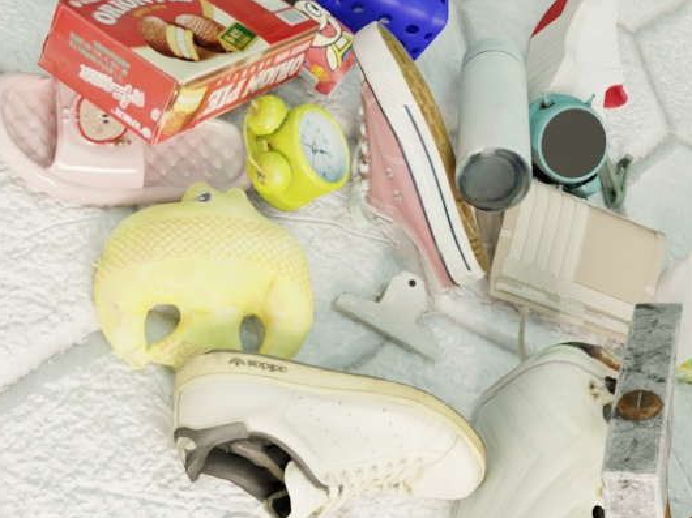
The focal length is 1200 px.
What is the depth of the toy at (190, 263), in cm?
89.7
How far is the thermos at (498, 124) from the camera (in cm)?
110.3
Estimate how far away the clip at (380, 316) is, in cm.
98.9
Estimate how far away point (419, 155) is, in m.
0.995
